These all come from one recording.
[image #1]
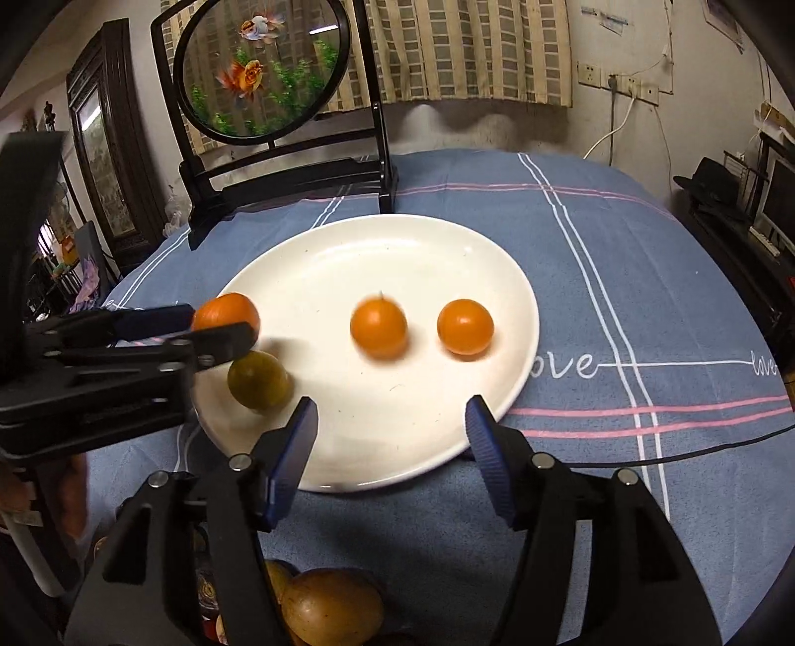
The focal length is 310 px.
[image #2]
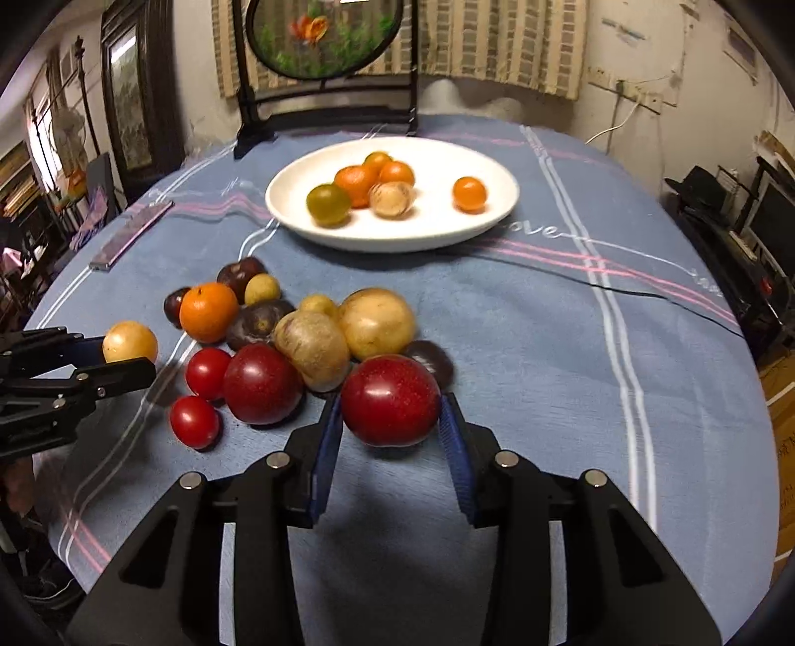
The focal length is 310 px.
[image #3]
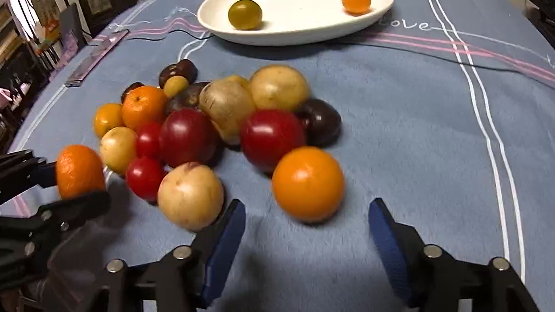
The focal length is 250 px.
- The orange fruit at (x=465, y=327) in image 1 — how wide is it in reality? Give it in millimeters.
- 36mm
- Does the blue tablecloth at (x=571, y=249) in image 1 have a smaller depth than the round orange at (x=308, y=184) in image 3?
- no
